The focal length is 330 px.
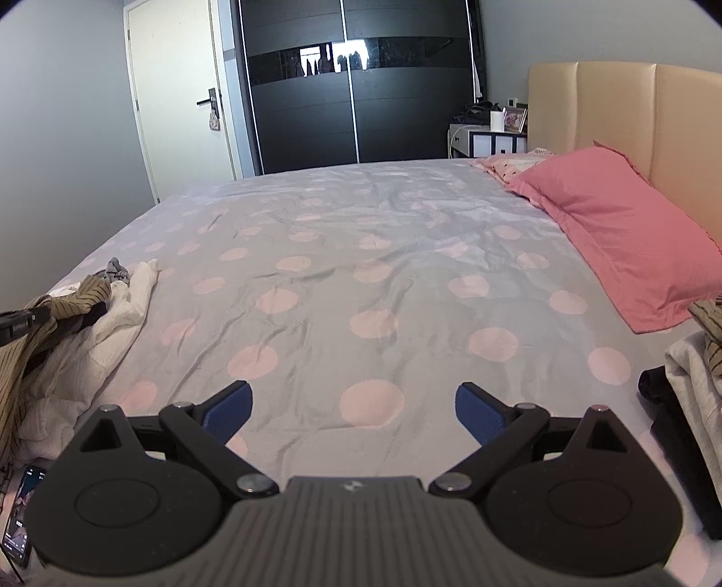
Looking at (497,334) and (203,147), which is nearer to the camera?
(497,334)

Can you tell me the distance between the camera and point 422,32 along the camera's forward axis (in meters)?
1.750

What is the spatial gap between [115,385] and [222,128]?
7.384 ft

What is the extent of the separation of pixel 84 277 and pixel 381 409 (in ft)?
3.195

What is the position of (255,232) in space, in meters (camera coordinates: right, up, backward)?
(-0.261, 0.180, -0.845)

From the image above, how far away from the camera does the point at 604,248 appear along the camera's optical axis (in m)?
0.560

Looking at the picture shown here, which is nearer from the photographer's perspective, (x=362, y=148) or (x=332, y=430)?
(x=332, y=430)

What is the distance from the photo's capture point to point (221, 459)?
0.204ft

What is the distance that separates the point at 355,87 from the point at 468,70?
32.10 inches

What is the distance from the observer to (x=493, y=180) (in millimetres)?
1095

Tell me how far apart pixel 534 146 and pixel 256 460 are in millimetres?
1700

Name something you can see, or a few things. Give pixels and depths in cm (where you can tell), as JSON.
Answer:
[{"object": "phone", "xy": [20, 515]}, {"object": "beige headboard", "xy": [632, 113]}, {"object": "brown striped garment", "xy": [54, 325]}, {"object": "pink pillow", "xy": [623, 235], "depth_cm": 52.8}, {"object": "white garment", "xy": [104, 343], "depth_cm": 43.1}]

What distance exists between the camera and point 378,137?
2.170m

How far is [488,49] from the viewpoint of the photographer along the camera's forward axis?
1.745 metres

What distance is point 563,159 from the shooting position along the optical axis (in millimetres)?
804

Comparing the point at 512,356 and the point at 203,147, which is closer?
the point at 512,356

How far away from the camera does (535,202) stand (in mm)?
851

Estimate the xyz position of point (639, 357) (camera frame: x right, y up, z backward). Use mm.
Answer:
(407, -80, -355)
